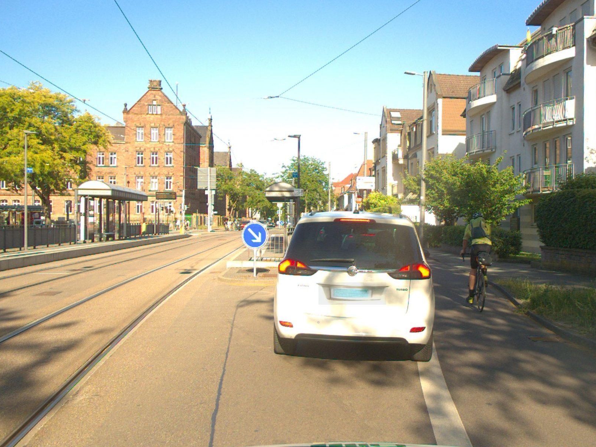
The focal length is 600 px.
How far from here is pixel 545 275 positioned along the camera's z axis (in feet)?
53.8

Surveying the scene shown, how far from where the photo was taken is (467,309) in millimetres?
11074

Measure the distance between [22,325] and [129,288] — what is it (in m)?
4.75

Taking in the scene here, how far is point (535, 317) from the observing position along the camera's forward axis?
1034 cm

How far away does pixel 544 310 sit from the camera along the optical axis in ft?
33.4

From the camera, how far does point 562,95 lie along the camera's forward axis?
26349mm

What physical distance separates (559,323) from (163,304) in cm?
682

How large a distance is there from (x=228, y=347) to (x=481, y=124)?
33.7 m

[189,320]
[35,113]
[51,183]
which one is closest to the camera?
[189,320]

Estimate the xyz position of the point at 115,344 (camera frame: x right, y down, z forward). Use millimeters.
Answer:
(-2303, 1451, 7721)

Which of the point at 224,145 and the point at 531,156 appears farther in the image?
the point at 224,145

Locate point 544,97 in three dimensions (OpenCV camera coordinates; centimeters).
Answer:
(1186, -581, 2844)

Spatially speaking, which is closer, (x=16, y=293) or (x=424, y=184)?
(x=16, y=293)

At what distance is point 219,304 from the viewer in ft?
36.5

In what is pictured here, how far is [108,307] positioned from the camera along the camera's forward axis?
10.8 m

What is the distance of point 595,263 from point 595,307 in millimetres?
8074

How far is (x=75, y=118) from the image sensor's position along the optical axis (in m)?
57.6

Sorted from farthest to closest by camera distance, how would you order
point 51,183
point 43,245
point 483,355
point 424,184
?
1. point 51,183
2. point 424,184
3. point 43,245
4. point 483,355

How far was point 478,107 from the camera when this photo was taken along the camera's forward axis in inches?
1454

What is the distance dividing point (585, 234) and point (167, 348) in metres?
12.9

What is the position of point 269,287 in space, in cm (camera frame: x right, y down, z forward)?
(-64, 139, 1369)

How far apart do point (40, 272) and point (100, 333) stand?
435 inches

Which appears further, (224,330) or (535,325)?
(535,325)
